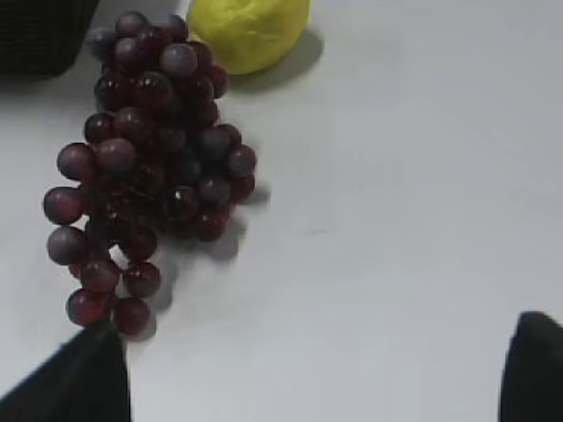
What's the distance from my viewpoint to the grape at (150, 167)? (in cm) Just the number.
36.0
